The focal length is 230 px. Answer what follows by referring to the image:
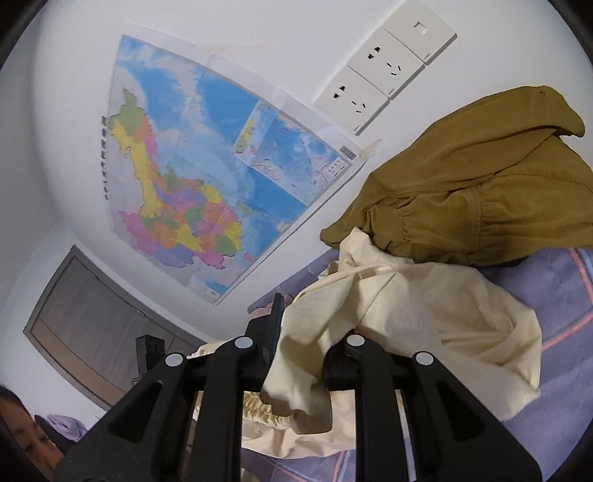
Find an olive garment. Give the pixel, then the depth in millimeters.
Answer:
(482, 185), 198 millimeters

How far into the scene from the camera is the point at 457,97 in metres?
0.234

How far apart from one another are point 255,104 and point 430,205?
12.62 inches

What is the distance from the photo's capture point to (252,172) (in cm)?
45.2

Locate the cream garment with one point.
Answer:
[426, 315]

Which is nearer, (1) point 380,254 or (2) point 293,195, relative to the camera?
(1) point 380,254

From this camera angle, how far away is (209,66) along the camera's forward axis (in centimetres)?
29.4

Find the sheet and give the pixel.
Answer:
[556, 289]

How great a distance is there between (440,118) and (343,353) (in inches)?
14.54

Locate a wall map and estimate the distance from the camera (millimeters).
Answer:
(208,178), 483 millimeters

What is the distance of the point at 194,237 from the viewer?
0.671m

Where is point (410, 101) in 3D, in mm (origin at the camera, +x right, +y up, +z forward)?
(175, 217, 273)

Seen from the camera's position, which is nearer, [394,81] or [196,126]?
[394,81]

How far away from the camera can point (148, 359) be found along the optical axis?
12.87 inches

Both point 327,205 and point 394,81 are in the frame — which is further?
point 327,205

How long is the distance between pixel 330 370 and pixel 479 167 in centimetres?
28.2

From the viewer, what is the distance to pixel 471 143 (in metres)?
0.208

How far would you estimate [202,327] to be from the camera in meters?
1.446

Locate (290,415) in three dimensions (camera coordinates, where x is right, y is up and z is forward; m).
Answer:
(-0.003, -0.063, 0.065)

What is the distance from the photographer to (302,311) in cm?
8.9

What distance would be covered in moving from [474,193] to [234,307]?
0.981 metres
